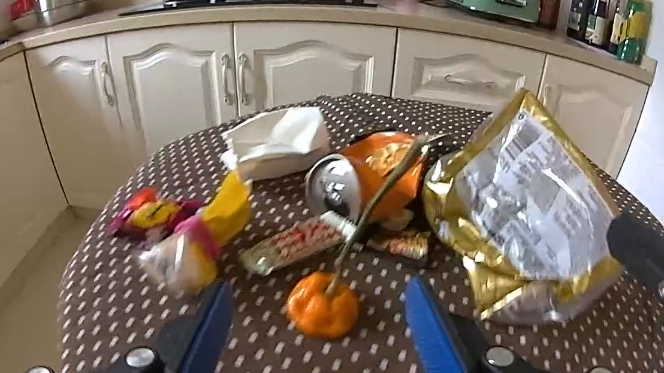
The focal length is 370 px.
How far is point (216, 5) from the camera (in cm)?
86.1
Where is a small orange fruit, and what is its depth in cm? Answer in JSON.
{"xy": [322, 310], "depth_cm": 19.6}
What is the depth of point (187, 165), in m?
0.349
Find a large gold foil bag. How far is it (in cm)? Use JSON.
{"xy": [519, 211], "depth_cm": 19.4}
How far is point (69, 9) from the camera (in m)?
1.140
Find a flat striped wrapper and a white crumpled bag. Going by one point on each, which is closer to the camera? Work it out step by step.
Flat striped wrapper: at (291, 247), depth: about 24.4 cm
White crumpled bag: at (279, 145), depth: about 31.5 cm
Depths: 24.4 < 31.5
Closer: flat striped wrapper
